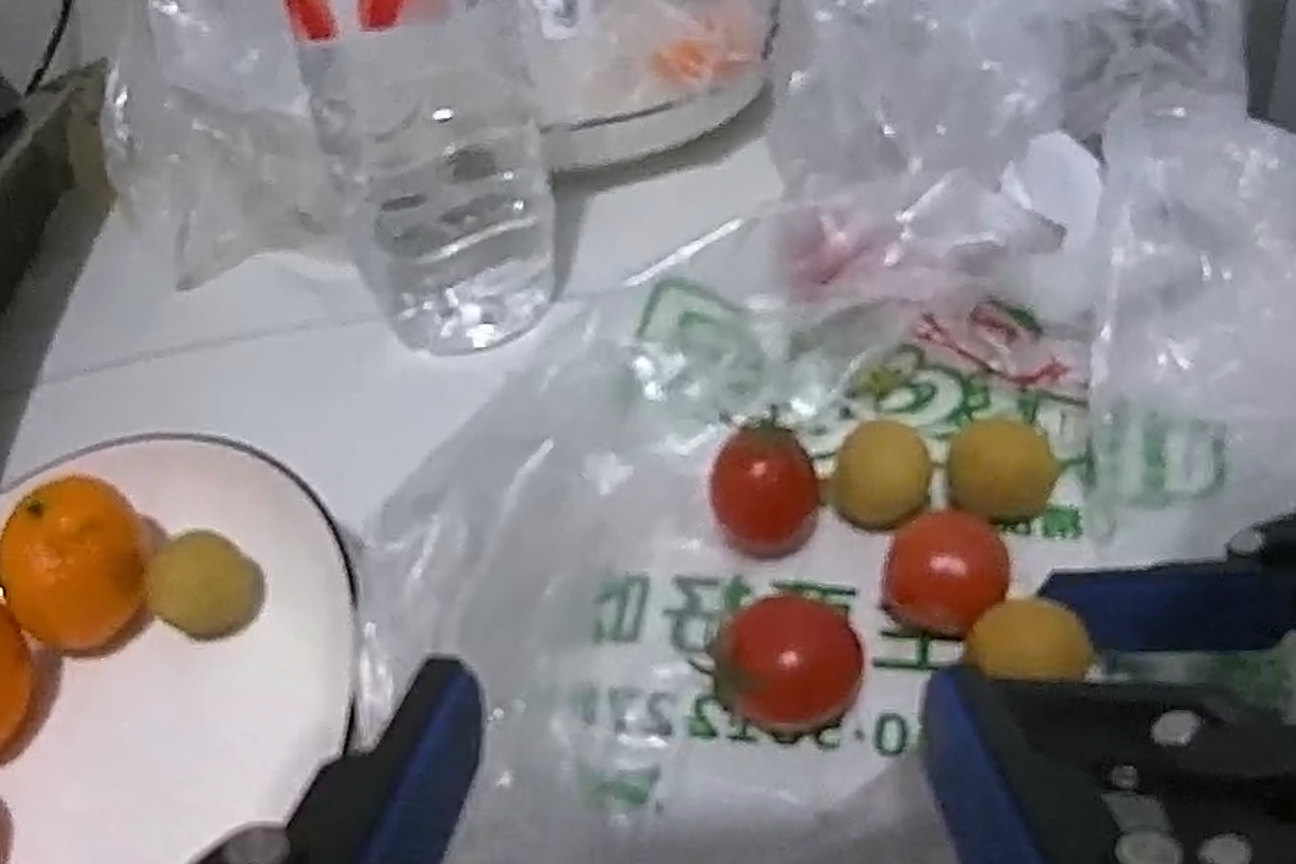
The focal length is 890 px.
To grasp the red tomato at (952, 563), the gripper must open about 1 inch.
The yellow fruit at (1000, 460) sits 8 inches from the camera.
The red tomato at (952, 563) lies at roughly 7 inches from the camera.
